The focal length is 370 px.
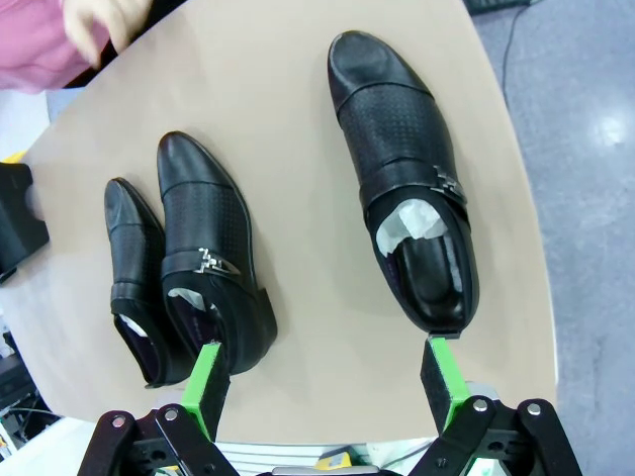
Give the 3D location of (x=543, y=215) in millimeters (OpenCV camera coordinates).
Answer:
(747, -77, 1057)

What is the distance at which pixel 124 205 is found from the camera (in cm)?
42.0

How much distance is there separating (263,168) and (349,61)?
146 mm

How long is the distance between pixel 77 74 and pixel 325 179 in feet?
1.857

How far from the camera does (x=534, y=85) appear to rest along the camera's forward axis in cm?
98.5

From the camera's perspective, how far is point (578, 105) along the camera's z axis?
0.937 meters

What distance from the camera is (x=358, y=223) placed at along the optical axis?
362 mm

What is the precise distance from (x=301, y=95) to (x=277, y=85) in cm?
3.0

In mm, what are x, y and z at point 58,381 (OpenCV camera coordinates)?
(-645, 352, 700)

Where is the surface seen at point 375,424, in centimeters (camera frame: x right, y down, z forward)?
(7.2, 23.0, 40.9)

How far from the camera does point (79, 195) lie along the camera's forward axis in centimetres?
50.3

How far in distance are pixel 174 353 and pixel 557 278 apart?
1200 mm

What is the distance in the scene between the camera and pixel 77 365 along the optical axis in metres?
0.631

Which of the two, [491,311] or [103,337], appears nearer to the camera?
[491,311]

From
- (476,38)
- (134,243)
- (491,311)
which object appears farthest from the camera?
(134,243)

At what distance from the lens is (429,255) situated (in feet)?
0.955

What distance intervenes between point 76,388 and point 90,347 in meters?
0.195

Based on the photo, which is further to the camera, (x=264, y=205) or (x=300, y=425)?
(x=300, y=425)

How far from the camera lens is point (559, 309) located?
3.554 feet

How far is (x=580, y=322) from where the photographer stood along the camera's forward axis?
3.473 ft

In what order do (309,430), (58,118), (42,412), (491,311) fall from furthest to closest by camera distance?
1. (42,412)
2. (58,118)
3. (309,430)
4. (491,311)

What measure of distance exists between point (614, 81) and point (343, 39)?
3.878 ft

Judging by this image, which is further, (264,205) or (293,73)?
(264,205)
